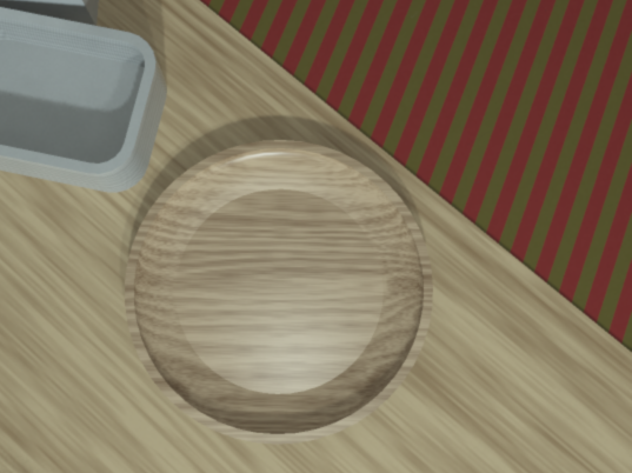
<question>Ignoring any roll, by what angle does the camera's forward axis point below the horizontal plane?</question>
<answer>approx. 76°</answer>
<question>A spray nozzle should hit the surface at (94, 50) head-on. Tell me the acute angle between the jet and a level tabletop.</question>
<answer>approx. 0°</answer>
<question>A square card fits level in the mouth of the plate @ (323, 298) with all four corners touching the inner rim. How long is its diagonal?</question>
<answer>approx. 12.7 centimeters</answer>
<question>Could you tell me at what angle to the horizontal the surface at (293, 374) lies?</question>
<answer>approx. 0°</answer>
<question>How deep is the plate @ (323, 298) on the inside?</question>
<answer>approx. 0.8 centimeters</answer>
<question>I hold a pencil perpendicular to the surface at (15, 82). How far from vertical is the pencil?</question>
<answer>approx. 0°</answer>
